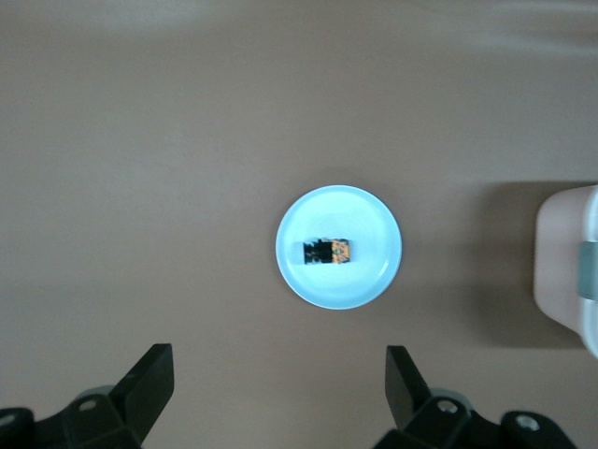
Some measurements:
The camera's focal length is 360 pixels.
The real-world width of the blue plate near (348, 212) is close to 0.188 meters.
